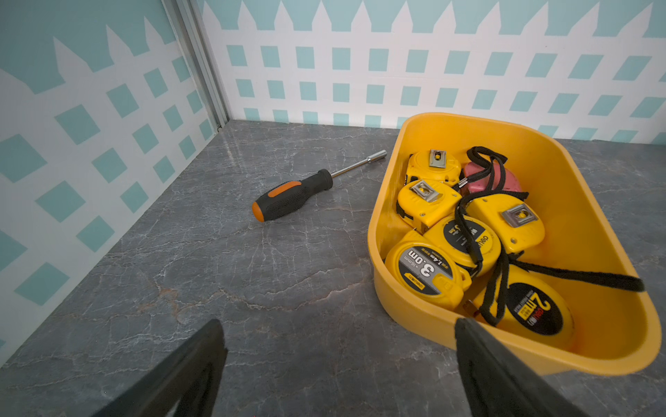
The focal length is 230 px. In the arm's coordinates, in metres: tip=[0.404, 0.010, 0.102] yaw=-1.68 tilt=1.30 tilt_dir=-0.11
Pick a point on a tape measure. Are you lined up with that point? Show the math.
Tape measure: at (417, 262)
Spot straight below the gripper: (338, 390)
Gap right in the picture ≈ 0.062 m
Gap up in the picture ≈ 0.067 m
Picture right, in the arm's axes = (cos(yaw), sin(yaw)) = (cos(-1.68), sin(-1.68)) = (-0.109, -0.994)
Picture up, in the arm's axes = (-sin(yaw), cos(yaw)) = (0.994, -0.109)
Move = gap right × picture right + gap up × picture up = 0.062 × (-0.109, -0.994) + 0.067 × (0.994, -0.109) = (0.060, -0.069) m
Goal = tip + move = (0.404, 0.010) + (0.060, -0.069) = (0.464, -0.059) m
Length of the move = √(0.060² + (-0.069)²) = 0.091 m
Lined up (within 0.02 m)? 0.091 ≥ 0.02, so no
